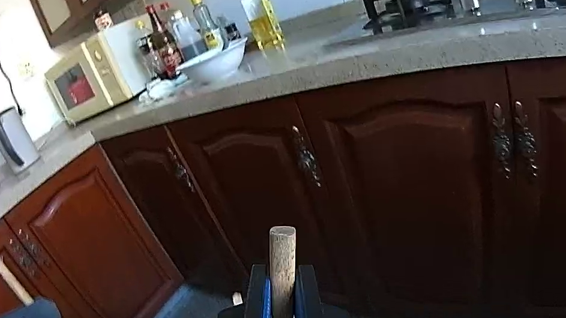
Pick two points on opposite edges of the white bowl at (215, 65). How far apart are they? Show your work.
Actual size ≈ 14.9 cm
Edge pixels: (186, 75), (244, 53)
Size in the image = √((244 - 186)² + (75 - 53)²) = 62 px
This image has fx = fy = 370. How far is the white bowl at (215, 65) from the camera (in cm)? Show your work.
Distance = focal length · actual size / size in the image = 370 · 14.9 / 62 = 88.9 cm
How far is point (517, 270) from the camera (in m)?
0.67
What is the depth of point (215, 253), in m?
1.21
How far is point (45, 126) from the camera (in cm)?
146.7
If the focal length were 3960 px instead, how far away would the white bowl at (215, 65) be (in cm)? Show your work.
Distance = focal length · actual size / size in the image = 3960 · 14.9 / 62 = 951.7 cm
